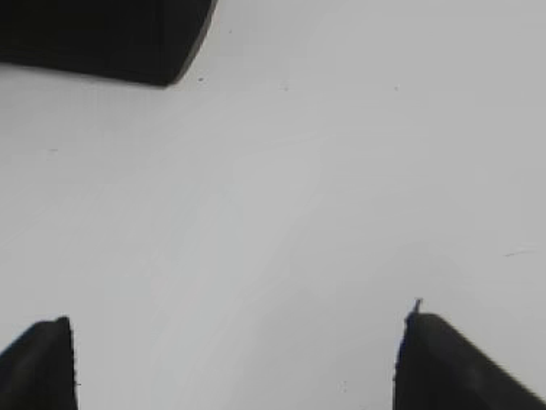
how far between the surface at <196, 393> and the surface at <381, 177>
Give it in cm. 16.1
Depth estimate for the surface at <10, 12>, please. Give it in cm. 41.9
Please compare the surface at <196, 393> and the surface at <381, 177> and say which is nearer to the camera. surface at <196, 393>
